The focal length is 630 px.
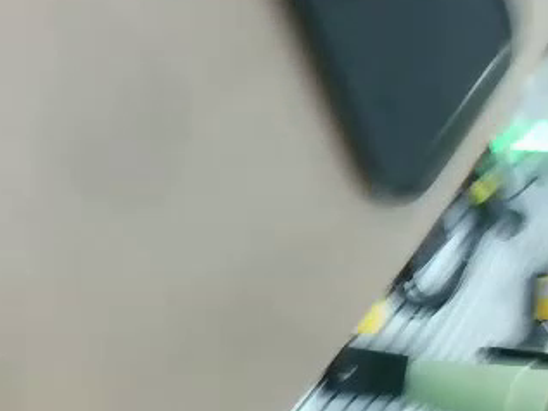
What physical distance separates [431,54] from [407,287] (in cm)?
35.8

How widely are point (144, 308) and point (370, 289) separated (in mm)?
219

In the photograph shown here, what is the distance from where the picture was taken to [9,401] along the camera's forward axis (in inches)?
10.52

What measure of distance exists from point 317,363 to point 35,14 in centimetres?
30.1

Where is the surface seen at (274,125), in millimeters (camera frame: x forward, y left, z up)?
(405, -1, 52)

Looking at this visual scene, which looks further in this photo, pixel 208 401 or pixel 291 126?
pixel 291 126

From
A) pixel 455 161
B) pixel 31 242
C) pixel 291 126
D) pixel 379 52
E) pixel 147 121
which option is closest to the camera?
pixel 31 242

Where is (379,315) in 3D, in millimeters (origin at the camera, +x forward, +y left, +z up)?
(773, -134, -135)

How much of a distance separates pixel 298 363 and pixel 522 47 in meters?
0.556

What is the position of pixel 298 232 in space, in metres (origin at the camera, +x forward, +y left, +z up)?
(0.423, -0.017, -0.018)

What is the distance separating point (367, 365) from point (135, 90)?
53.2cm

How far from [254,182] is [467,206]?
2.050 feet

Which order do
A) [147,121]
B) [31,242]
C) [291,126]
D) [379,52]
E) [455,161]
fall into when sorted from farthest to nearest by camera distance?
[455,161] > [379,52] > [291,126] > [147,121] > [31,242]

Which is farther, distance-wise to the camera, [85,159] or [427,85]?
[427,85]

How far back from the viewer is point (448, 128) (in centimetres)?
58.6

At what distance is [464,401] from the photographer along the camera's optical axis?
738 mm

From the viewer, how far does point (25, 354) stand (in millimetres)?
275

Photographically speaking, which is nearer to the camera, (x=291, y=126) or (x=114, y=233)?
(x=114, y=233)

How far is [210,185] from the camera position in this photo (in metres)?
0.364

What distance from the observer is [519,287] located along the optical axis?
1.113 m

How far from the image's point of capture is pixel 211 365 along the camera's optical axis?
0.365 metres

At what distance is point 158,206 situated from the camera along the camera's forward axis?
0.335m

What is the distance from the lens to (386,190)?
49.9cm
